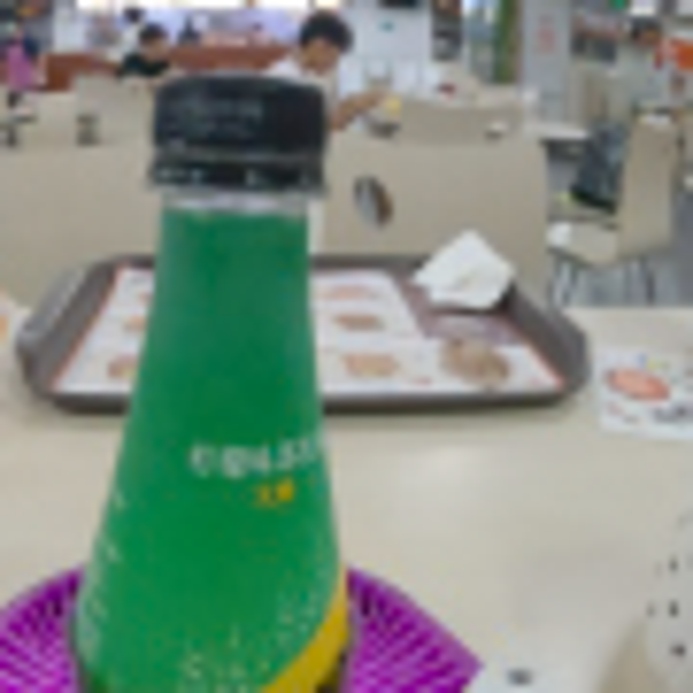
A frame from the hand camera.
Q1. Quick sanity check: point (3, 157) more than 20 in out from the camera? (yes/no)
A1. Yes.

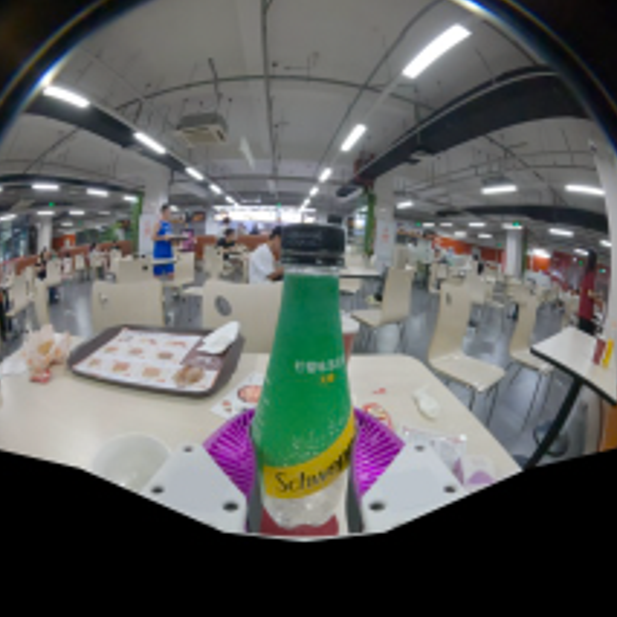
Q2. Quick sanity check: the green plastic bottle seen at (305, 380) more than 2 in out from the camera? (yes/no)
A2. Yes.

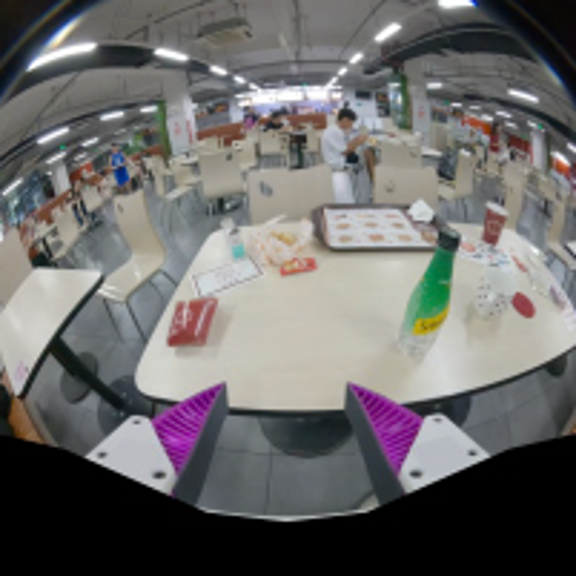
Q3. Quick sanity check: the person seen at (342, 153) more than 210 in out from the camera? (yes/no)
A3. No.

